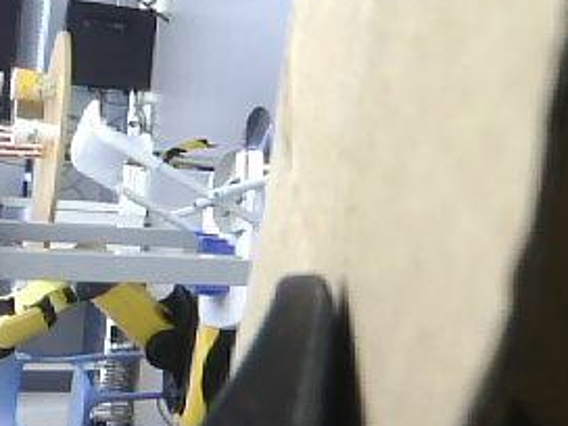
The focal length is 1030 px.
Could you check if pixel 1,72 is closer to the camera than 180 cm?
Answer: No.
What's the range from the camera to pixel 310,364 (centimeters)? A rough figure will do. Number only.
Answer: 10
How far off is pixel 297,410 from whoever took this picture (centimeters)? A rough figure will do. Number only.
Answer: 9
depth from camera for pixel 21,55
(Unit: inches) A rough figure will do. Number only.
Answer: 167
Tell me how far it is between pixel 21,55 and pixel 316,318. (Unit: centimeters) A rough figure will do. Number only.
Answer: 433
